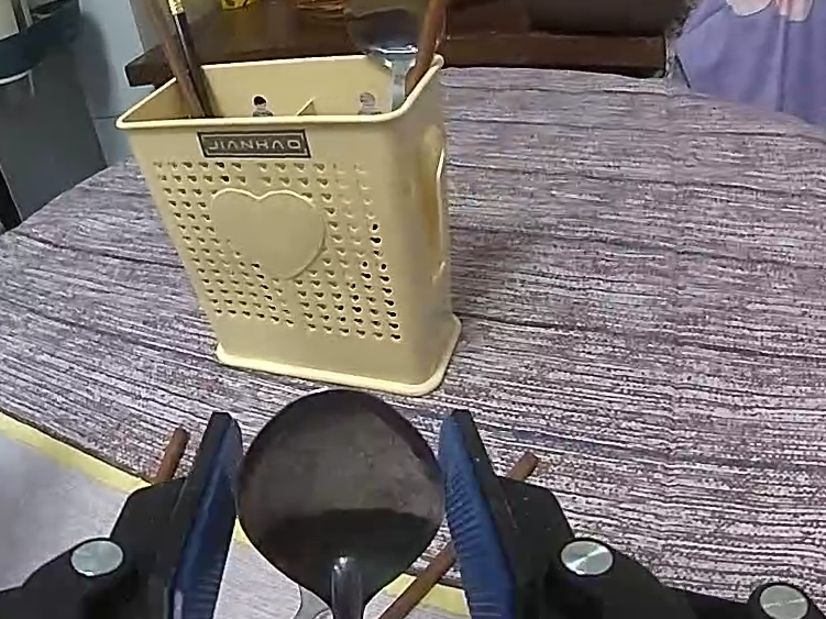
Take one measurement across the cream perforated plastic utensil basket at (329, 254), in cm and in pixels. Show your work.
True size ≈ 16.8 cm
Edge pixels: (278, 60), (301, 378)
Apparent size = √((301 − 278)² + (378 − 60)²) = 319 px
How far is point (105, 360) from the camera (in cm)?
40.6
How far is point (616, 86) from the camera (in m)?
0.592
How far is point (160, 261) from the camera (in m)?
0.491
